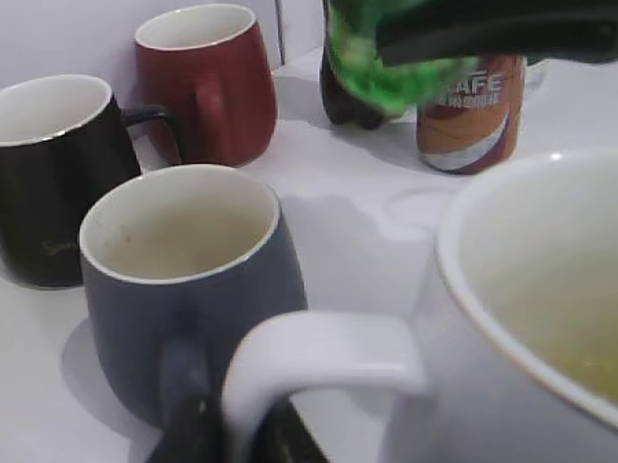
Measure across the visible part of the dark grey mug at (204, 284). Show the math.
Real size: about 8.3 cm
Edge pixels: (91, 322), (294, 254)
Size in pixels = sqrt((294 - 91)^2 + (322 - 254)^2) = 214 px
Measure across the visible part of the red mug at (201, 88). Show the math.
Real size: about 8.4 cm
Edge pixels: (142, 100), (271, 75)
Size in pixels = sqrt((271 - 142)^2 + (100 - 75)^2) = 131 px
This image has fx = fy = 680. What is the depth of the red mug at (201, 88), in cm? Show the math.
Distance from the camera = focal length * real size / size in pixels = 680 * 8.4 / 131 = 43.6 cm
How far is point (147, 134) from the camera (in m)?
0.47
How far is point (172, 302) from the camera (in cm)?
23.5
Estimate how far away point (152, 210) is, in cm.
28.3
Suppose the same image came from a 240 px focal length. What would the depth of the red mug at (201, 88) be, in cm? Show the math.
Distance from the camera = focal length * real size / size in pixels = 240 * 8.4 / 131 = 15.4 cm
